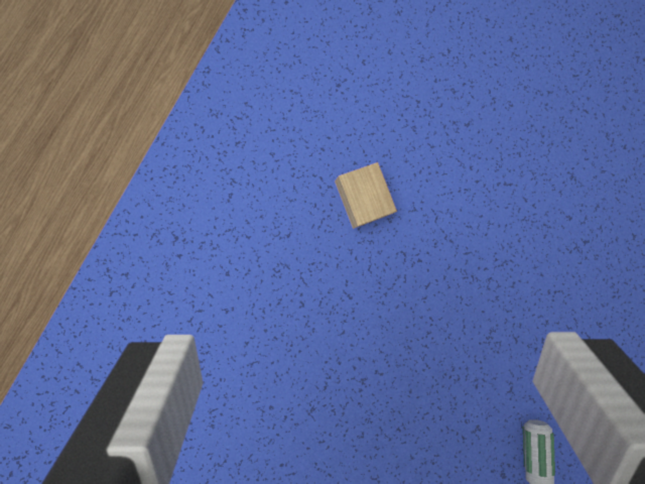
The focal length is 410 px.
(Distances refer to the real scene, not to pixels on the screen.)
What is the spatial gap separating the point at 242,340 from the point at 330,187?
126 millimetres

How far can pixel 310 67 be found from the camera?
1.014 feet

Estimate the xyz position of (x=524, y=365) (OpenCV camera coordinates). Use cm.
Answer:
(15.5, 9.5, 31.5)

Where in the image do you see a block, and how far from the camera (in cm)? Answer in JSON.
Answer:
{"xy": [365, 195], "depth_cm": 28.9}

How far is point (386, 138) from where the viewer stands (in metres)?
0.313

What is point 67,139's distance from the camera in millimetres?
1061

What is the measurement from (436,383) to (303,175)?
18.2 centimetres

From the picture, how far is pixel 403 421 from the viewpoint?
0.971ft

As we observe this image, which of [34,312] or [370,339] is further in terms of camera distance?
[34,312]

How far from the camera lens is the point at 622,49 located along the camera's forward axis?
0.355 meters

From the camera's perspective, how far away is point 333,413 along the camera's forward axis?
289mm

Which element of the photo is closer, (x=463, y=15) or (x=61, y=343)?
(x=61, y=343)

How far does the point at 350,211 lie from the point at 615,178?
0.233 metres

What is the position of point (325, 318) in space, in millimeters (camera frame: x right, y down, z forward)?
(2, 55, 294)

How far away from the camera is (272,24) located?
30.7 cm

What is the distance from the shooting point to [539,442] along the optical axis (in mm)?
291

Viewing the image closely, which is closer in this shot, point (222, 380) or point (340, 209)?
point (222, 380)

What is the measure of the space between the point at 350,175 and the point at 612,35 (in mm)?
275
